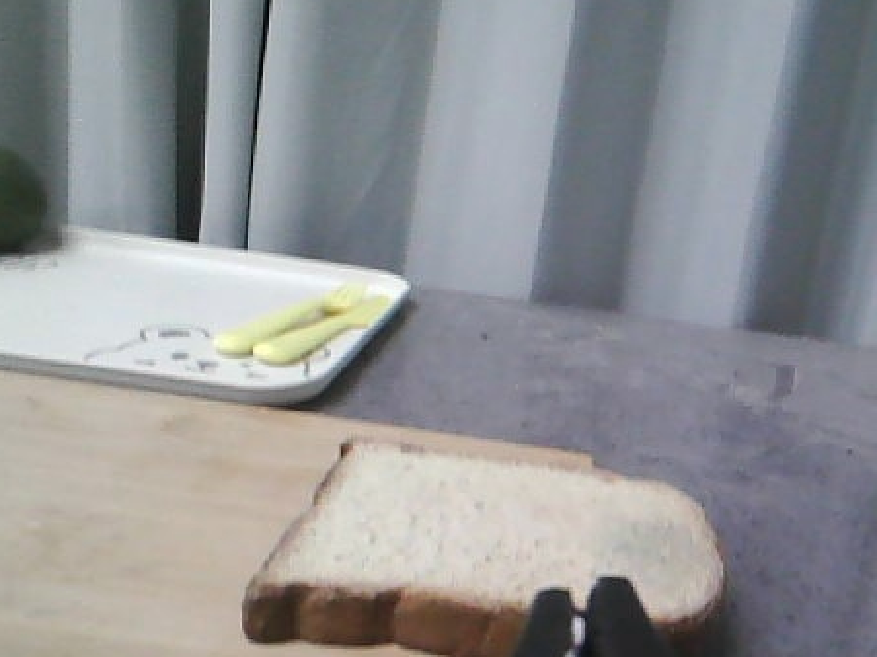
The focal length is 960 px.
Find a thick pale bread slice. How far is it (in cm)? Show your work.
Pixel: (421, 550)
Endpoints: (283, 538), (722, 582)
Apparent span = √((722 - 283)² + (582 - 538)²) = 441 px
Actual span ≈ 13.6 cm
Depth = focal length × actual span / apparent span = 960 × 13.6 / 441 = 29.6 cm
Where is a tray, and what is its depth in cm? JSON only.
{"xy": [127, 309], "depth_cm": 58.1}
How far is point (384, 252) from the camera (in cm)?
78.7
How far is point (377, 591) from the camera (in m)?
0.271
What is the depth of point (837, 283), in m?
0.770
